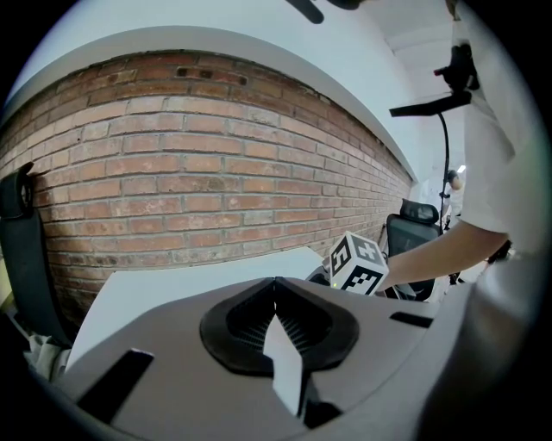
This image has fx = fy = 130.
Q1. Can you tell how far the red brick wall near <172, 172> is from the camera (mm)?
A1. 301 millimetres

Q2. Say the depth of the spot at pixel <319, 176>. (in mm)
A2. 549 millimetres

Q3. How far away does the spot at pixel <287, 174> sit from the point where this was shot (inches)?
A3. 18.6 inches

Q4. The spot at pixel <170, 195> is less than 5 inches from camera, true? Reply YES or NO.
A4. NO

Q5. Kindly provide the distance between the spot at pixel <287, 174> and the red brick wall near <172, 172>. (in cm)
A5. 37.9 centimetres

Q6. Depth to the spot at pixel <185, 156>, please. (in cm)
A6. 30.4 centimetres

